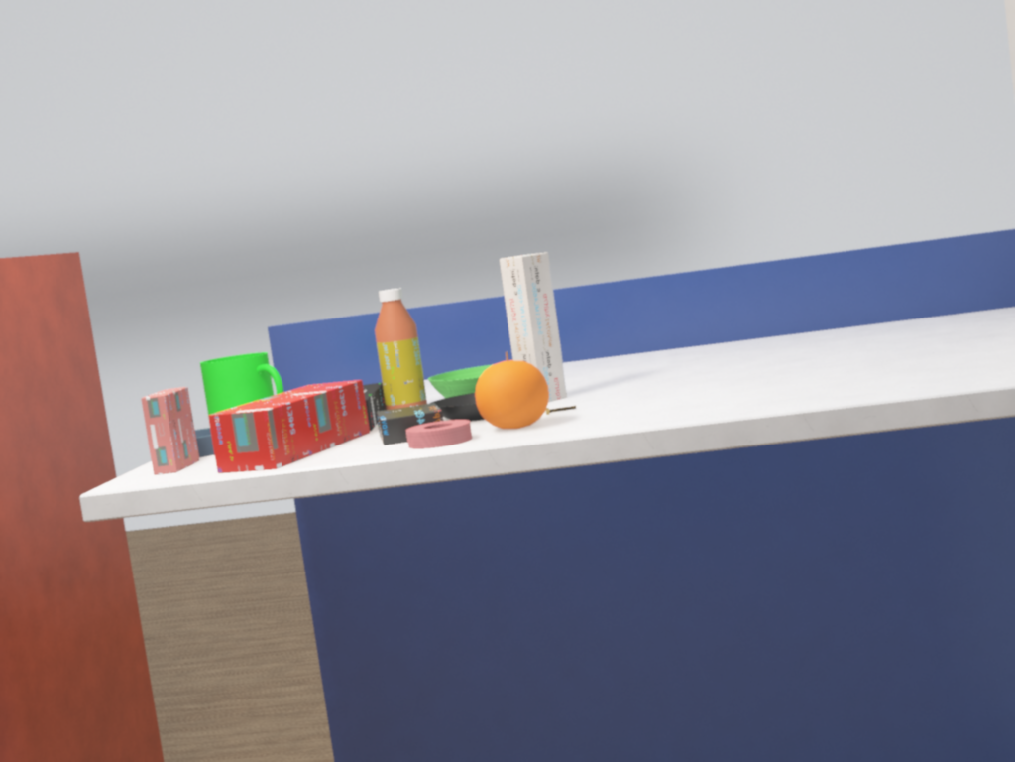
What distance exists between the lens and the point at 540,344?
5.877 ft

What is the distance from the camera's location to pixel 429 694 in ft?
7.784

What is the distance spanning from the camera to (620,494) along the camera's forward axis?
229.4 centimetres

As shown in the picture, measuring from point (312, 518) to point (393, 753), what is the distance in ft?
1.355

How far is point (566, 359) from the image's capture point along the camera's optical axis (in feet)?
7.476

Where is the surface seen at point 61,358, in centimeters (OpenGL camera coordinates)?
(-69.7, 3.5, -226.4)

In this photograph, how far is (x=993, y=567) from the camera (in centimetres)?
223.6

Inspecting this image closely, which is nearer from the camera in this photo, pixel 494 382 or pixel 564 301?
pixel 494 382

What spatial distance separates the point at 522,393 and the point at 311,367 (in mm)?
836

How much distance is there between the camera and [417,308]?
2298 millimetres

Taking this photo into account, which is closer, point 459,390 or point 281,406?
point 281,406

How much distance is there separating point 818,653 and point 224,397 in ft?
3.380

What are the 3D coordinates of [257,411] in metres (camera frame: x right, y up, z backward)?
(-0.266, -0.032, -1.541)

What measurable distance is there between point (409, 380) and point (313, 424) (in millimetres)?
267

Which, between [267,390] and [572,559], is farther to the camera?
[572,559]

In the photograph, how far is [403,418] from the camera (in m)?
1.612

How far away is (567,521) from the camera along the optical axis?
2.310 meters
